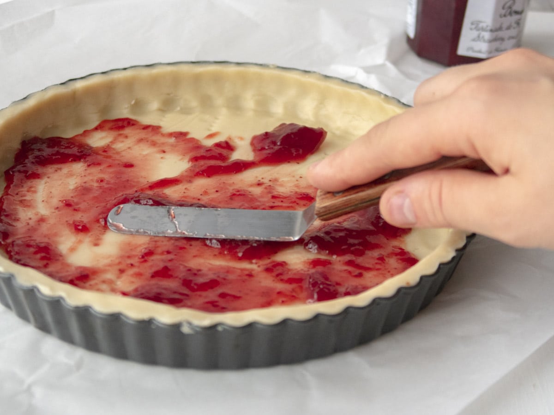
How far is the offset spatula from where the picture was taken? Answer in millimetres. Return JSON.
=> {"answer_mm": 470}
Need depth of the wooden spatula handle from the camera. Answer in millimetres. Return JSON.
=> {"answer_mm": 434}
